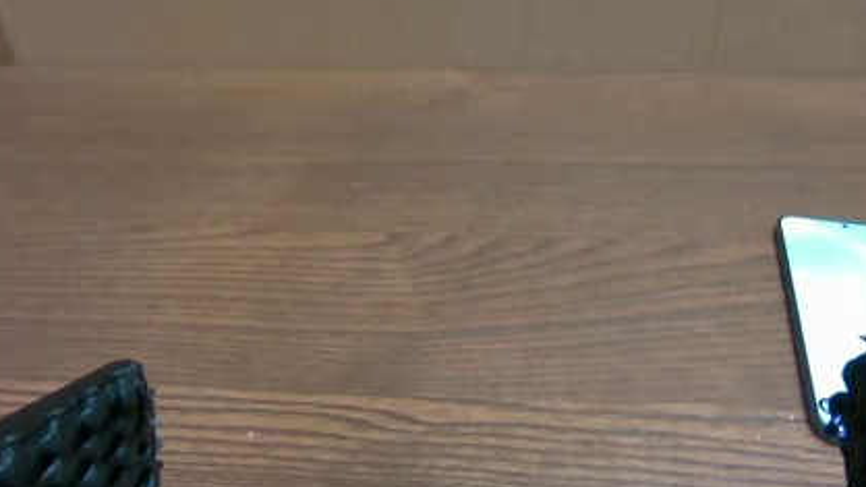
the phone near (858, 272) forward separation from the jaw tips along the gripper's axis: 22.2 centimetres
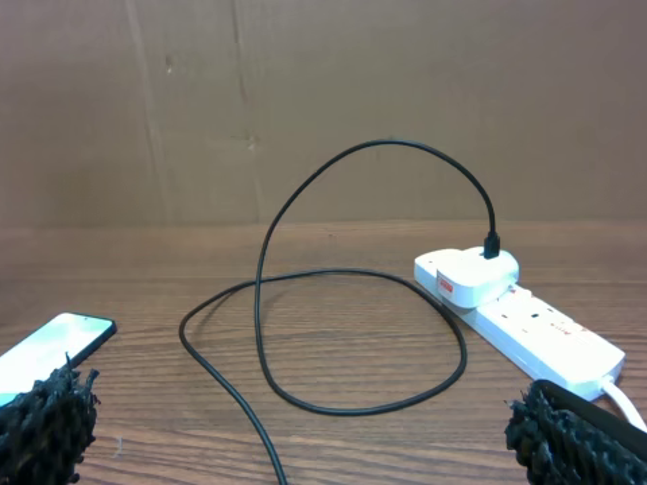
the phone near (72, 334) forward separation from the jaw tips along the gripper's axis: 26.9 centimetres
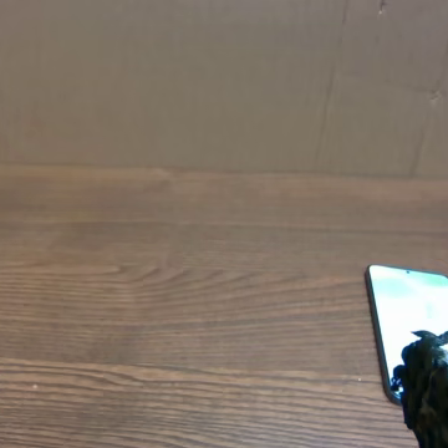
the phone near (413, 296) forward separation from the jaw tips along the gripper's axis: 22.3 centimetres
